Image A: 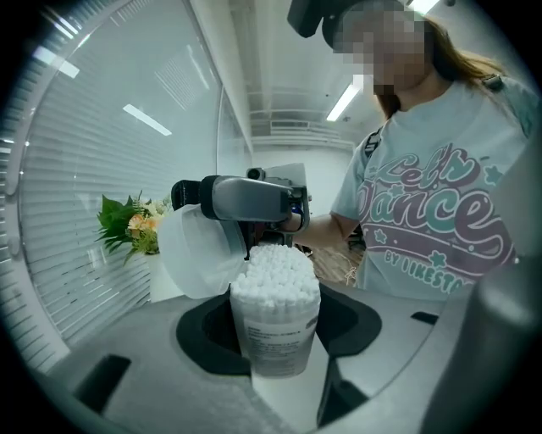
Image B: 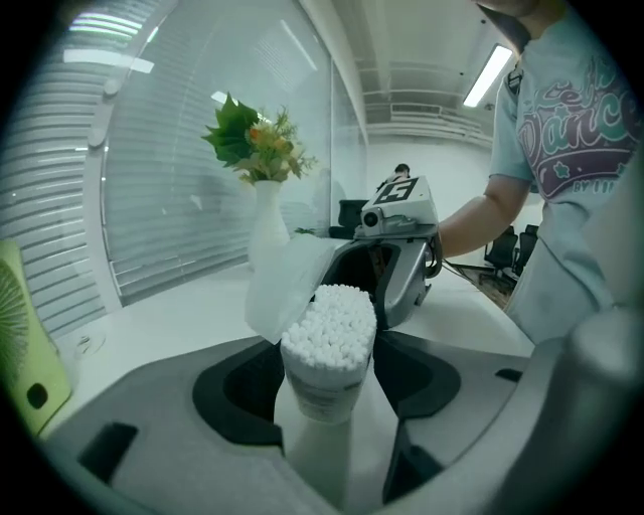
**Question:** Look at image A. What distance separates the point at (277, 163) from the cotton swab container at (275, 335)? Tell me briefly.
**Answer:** approx 353 centimetres

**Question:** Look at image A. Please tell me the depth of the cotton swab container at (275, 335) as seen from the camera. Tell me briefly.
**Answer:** Close to 6 centimetres.

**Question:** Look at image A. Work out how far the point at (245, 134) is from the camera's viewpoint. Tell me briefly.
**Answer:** I'd estimate 208 centimetres.

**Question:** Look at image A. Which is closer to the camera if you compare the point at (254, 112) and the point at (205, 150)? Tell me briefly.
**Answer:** The point at (205, 150).

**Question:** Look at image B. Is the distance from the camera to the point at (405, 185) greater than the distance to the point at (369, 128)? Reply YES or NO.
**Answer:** NO

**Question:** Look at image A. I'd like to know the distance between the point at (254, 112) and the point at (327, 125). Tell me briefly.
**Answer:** About 178 centimetres.

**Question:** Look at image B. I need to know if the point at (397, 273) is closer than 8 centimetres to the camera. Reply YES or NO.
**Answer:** NO

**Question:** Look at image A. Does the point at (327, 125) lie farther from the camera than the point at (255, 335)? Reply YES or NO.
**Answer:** YES

